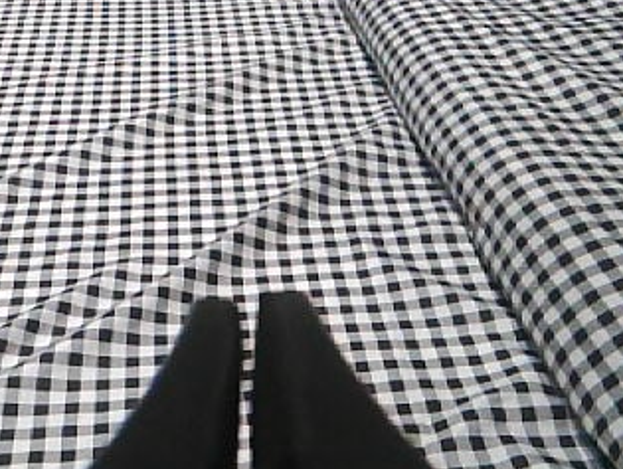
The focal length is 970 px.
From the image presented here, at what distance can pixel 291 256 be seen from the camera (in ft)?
2.722

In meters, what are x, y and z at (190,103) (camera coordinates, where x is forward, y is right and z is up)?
(1.024, -0.128, 0.138)

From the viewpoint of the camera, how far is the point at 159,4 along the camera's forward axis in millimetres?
1231

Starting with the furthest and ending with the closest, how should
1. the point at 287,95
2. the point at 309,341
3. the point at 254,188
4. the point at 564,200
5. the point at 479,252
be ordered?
the point at 287,95 → the point at 254,188 → the point at 479,252 → the point at 564,200 → the point at 309,341

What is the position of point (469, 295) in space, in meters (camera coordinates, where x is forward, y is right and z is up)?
(0.789, 0.123, -0.047)

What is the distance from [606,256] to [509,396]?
0.387 feet

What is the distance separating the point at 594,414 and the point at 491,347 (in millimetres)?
110

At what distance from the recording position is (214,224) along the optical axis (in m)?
0.864

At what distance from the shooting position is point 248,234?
83.7cm

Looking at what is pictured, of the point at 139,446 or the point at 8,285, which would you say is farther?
the point at 8,285

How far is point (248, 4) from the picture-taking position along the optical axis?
1.232 meters

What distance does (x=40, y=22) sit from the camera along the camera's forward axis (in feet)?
3.908

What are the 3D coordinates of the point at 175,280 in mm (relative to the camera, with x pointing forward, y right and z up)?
(787, -110, -37)

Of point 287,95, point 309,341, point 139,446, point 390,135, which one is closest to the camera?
point 139,446

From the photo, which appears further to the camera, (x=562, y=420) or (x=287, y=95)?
(x=287, y=95)

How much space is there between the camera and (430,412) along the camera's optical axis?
0.696m

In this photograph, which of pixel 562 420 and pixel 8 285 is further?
pixel 8 285

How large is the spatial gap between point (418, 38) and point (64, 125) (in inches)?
14.82

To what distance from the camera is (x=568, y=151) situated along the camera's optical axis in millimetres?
814

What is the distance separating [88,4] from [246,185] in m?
0.466

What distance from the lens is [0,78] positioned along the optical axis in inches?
42.25

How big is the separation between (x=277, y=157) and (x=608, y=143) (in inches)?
11.92

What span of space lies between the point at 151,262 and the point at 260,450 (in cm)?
71.2
